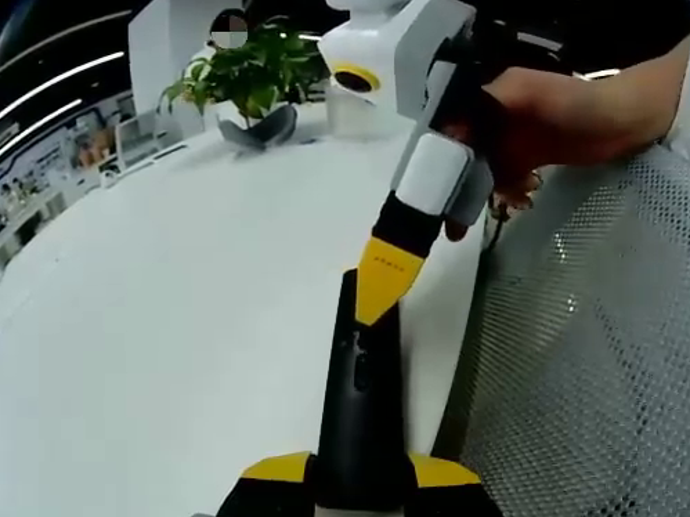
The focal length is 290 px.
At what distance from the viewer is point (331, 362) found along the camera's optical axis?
0.483ft

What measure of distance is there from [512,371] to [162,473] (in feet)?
0.667

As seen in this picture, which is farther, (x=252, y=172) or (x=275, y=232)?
(x=252, y=172)

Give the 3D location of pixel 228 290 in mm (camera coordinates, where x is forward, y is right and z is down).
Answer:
(218, -92, 23)

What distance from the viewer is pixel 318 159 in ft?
1.572

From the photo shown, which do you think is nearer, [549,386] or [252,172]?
[549,386]

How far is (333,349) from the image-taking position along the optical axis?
151 millimetres

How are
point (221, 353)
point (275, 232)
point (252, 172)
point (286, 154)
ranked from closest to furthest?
point (221, 353) → point (275, 232) → point (252, 172) → point (286, 154)

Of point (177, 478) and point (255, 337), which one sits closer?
point (177, 478)

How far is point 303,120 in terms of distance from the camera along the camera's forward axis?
860 mm

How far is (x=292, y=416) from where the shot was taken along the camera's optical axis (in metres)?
0.133

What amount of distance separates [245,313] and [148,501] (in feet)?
0.469

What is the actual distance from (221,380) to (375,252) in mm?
116

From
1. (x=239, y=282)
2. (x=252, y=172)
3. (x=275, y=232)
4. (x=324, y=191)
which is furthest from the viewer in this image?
(x=252, y=172)

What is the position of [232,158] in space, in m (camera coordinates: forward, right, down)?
(0.561, -0.234, -0.218)

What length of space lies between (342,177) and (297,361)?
0.961 feet

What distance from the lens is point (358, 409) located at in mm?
119

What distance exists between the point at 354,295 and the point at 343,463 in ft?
0.325

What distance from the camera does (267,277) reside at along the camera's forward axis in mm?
228

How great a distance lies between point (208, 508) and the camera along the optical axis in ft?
0.292

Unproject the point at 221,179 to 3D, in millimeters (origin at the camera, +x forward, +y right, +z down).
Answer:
(452, -206, -140)

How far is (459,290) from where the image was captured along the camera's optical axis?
0.201 metres
